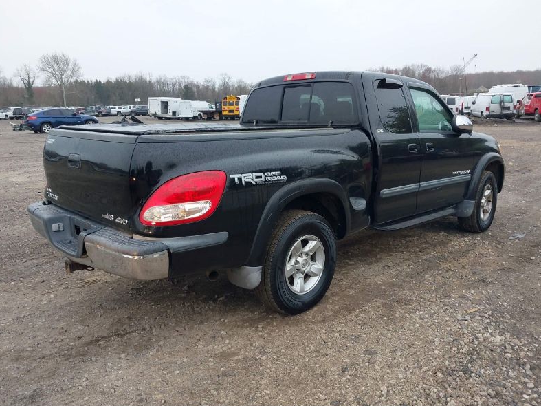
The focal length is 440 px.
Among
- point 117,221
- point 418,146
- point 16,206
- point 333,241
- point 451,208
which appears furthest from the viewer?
point 16,206

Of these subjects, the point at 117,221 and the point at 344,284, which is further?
the point at 344,284

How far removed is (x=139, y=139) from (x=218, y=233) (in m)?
0.79

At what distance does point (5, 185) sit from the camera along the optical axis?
960 cm

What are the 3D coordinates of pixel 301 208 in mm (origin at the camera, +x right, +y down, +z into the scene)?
(265, 44, 3766)

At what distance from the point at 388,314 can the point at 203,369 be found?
5.23 feet

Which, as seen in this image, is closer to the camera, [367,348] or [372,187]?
[367,348]

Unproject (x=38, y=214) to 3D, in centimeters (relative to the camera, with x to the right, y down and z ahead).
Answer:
(-186, 9, 350)

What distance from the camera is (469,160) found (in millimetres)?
5470

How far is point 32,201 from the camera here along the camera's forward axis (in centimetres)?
781

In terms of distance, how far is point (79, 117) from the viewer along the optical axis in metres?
28.4

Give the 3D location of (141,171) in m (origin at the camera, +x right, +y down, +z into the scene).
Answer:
(-0.81, -0.20, 2.74)

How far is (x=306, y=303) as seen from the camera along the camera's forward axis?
3577 mm

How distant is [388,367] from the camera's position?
2881mm

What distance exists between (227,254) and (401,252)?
2.83 metres

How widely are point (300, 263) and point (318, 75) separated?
207 centimetres

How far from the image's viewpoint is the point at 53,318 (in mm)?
3548

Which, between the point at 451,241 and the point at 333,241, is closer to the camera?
the point at 333,241

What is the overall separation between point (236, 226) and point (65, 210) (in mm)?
1506

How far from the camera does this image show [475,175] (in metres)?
5.59

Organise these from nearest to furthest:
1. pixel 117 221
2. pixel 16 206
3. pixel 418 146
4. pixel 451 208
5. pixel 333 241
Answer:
pixel 117 221 < pixel 333 241 < pixel 418 146 < pixel 451 208 < pixel 16 206

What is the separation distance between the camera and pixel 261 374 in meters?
2.82

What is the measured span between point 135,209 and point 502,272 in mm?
3731
